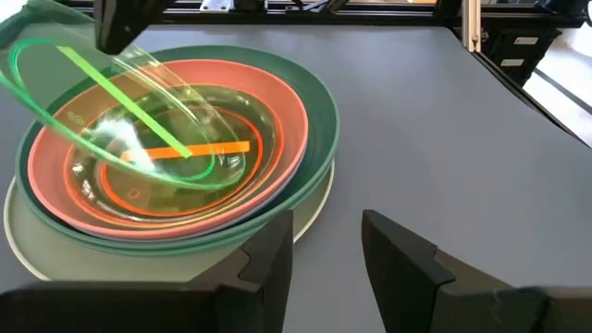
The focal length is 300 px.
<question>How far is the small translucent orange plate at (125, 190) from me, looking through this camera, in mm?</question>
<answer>213 millimeters</answer>
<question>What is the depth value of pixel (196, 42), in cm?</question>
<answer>47.2 centimeters</answer>
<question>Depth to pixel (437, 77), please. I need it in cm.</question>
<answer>42.7 centimeters</answer>
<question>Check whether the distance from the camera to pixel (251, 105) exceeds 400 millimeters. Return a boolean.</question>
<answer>false</answer>
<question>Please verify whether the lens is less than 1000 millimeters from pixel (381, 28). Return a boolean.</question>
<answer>true</answer>
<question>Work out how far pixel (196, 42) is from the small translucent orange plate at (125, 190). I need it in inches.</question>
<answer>13.4 inches</answer>
